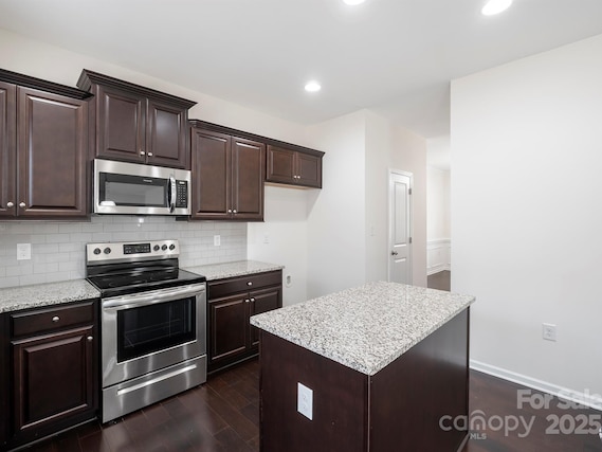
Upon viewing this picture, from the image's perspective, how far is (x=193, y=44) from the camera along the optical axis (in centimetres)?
236

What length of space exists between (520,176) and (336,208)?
6.45 feet

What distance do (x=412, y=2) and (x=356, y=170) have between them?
2039 mm

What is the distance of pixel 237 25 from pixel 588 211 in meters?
2.98

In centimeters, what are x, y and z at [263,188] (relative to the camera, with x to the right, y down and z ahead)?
(-44, -44, 356)

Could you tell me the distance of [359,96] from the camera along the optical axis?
343 centimetres

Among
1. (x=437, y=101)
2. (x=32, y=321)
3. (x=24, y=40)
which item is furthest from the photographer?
(x=437, y=101)

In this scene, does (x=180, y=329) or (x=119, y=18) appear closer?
(x=119, y=18)

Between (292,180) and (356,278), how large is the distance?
1.47m

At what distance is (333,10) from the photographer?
200 centimetres

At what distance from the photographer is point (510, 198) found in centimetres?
278

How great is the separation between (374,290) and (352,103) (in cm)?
243

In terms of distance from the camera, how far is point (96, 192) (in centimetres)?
220

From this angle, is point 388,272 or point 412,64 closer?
point 412,64

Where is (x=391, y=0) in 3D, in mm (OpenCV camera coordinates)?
(567, -1414, 1932)

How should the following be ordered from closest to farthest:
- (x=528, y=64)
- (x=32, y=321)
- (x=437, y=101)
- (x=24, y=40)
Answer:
(x=32, y=321) < (x=24, y=40) < (x=528, y=64) < (x=437, y=101)

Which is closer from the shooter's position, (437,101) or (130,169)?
(130,169)

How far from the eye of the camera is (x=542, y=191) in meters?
2.63

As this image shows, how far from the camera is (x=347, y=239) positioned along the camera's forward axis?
393 cm

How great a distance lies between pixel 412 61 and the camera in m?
2.70

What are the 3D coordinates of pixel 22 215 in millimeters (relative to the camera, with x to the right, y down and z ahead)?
(-1859, -70, 1943)

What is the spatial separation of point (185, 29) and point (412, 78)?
2.11 metres

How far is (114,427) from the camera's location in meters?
2.05
